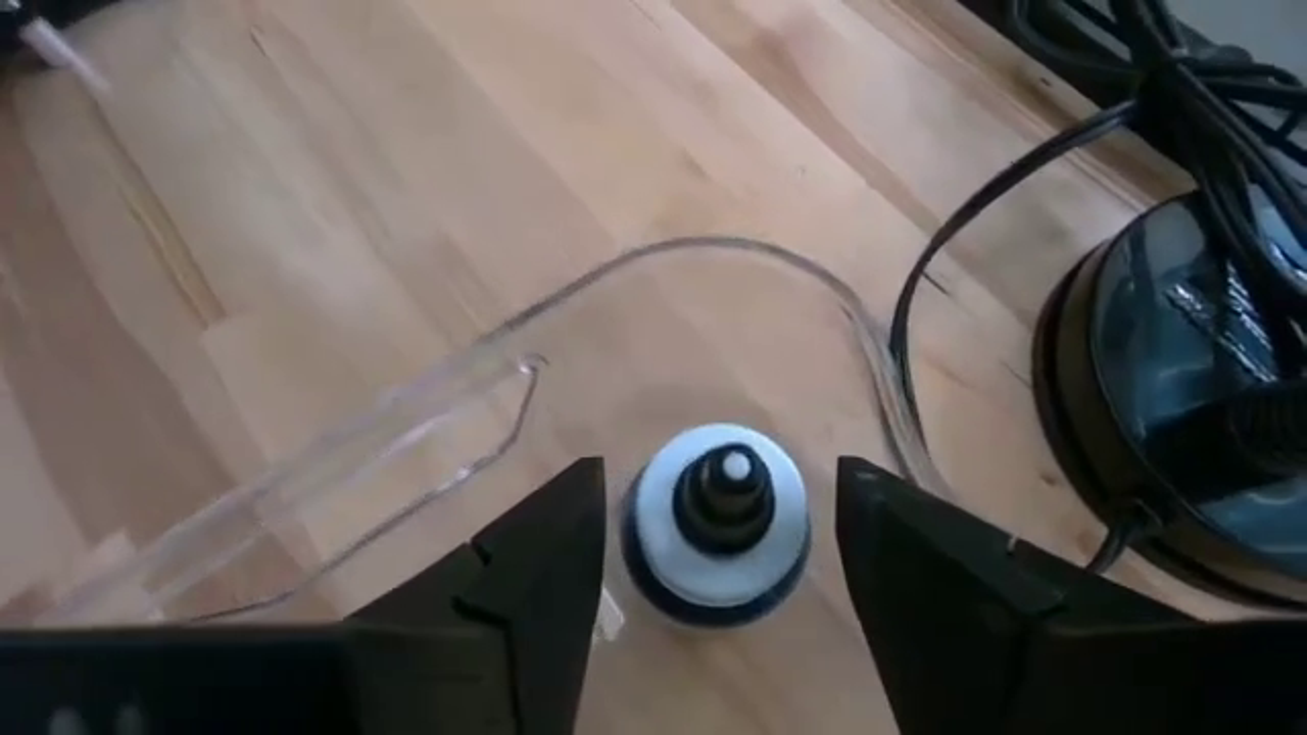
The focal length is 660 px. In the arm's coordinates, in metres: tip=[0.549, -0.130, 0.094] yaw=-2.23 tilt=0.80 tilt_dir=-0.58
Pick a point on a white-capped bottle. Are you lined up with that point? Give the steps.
White-capped bottle: pixel (713, 517)
Going straight down, the gripper lands at: (727, 480)
Offset right in the image ≈ -0.003 m
Offset up in the image ≈ -0.007 m
Image right, in the arm's axes = (cos(yaw), sin(yaw)) = (cos(-2.23), sin(-2.23)) = (-0.612, -0.790)
Image up, in the arm's axes = (-sin(yaw), cos(yaw)) = (0.790, -0.612)
Move = offset right * image right + offset up * image up = -0.003 * (-0.612, -0.790) + (-0.007) * (0.790, -0.612) = (-0.004, 0.007) m
Target = tip + move = (0.549, -0.130) + (-0.004, 0.007) = (0.545, -0.123) m
Distance to move = sqrt((-0.004)^2 + 0.007^2) = 0.008 m
Lined up (within 0.02 m)? 0.008 < 0.02, so yes
